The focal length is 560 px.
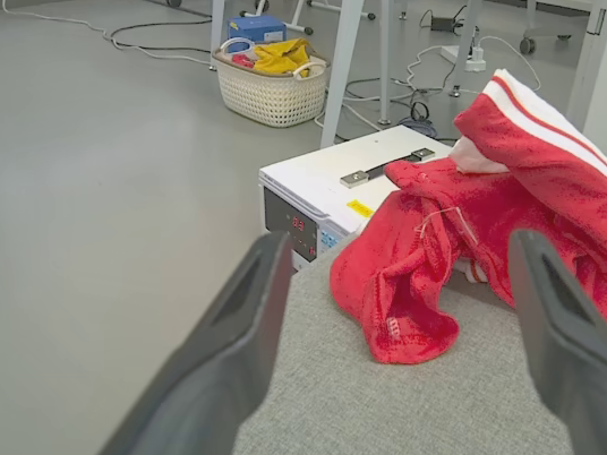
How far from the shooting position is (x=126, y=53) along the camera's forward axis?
2.050 metres

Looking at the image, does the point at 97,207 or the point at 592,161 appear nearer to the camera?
the point at 592,161

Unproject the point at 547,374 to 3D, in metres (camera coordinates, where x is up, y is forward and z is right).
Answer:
(-0.022, 0.080, 0.037)

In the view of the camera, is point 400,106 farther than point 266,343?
Yes

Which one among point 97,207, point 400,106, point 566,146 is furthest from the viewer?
point 400,106

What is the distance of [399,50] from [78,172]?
1.280 meters

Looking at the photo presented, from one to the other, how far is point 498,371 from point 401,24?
92.30 inches

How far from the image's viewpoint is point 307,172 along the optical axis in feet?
2.927

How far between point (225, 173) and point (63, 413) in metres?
0.657

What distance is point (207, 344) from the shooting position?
8.2 centimetres

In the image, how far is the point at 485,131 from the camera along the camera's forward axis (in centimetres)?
25.5

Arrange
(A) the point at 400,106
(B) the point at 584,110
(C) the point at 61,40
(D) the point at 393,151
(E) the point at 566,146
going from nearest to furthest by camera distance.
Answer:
(E) the point at 566,146
(B) the point at 584,110
(D) the point at 393,151
(A) the point at 400,106
(C) the point at 61,40

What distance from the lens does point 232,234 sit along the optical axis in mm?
1085

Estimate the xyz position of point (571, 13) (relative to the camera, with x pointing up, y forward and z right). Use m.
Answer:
(1.085, 2.595, 1.343)

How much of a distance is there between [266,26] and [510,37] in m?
1.170

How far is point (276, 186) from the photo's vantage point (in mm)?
866

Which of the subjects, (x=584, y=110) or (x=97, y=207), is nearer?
(x=584, y=110)

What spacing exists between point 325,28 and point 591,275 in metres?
2.189

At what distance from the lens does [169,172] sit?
51.65 inches

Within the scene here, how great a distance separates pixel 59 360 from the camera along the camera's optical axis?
0.842 m

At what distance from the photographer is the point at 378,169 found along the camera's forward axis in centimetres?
89.6

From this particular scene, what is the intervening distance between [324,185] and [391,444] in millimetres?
611

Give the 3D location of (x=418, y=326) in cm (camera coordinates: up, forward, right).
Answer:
(-5.6, 30.7, 6.5)
